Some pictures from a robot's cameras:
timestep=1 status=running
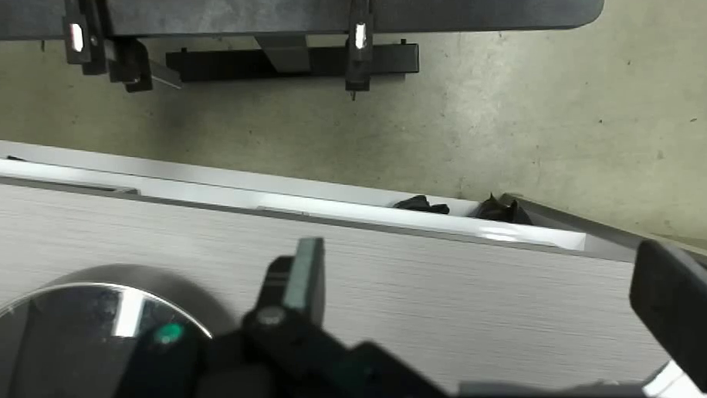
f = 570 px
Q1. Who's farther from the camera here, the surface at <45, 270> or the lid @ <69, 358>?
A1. The surface at <45, 270>

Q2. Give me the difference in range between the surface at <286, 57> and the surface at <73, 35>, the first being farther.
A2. Around 74.6 cm

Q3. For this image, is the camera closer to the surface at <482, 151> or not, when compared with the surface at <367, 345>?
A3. No

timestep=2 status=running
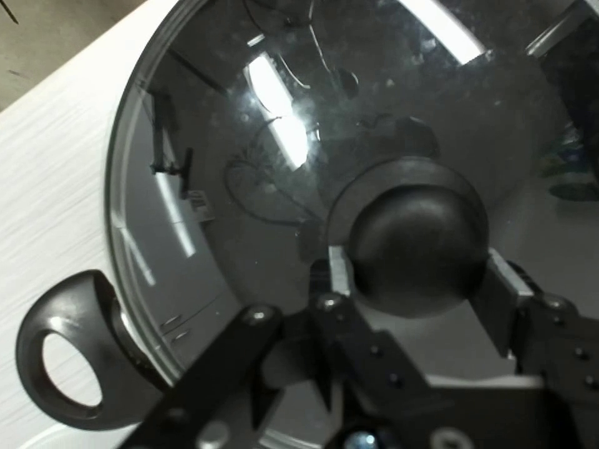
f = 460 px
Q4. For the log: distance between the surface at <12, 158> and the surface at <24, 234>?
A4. Around 5.5 cm

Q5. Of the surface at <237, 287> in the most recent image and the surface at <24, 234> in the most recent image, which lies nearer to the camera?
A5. The surface at <237, 287> in the most recent image

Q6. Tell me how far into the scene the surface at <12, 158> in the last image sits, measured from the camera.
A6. Around 33.0 cm

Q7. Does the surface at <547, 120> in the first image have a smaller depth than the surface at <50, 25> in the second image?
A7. No

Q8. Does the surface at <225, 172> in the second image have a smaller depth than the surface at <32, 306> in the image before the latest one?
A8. Yes

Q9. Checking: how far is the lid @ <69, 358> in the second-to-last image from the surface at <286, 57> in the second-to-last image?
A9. Around 79.4 cm

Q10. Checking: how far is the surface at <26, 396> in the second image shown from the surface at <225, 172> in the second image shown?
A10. Around 28.7 cm

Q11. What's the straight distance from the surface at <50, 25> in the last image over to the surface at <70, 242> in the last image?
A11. Around 113.1 cm

